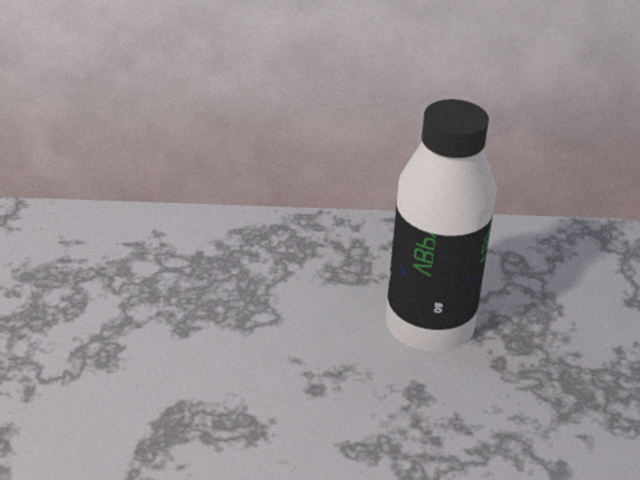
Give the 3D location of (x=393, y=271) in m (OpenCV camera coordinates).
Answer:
(0.037, 0.016, 0.609)

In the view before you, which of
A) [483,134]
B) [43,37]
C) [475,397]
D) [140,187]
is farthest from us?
[140,187]

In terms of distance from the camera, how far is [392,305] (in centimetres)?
61.9

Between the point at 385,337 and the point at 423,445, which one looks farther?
the point at 385,337

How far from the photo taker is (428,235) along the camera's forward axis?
575 millimetres

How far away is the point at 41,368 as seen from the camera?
0.600m

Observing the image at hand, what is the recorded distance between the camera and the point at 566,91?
752 millimetres

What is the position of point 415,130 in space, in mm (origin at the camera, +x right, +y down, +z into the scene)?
(61, -70, 771)

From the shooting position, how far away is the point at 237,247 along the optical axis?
26.76 inches

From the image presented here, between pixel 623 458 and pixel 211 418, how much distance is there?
0.195 m

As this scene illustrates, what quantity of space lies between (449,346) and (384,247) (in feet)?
0.287

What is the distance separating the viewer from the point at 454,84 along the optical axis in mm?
749

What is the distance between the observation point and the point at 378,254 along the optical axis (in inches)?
26.76

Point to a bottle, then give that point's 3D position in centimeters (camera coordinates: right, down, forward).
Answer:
[442, 230], at (5.8, -0.4, 57.1)

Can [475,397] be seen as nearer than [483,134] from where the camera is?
No

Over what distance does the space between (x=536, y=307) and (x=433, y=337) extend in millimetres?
70

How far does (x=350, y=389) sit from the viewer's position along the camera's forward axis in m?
0.596

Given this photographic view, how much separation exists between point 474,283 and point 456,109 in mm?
91
